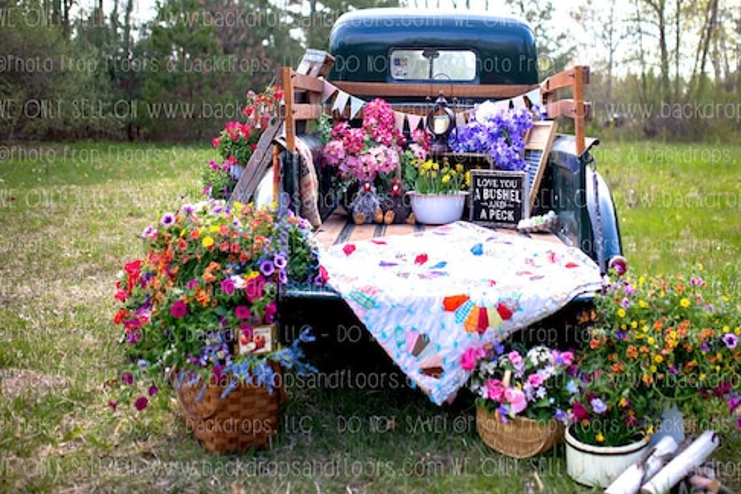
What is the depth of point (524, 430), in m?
3.123
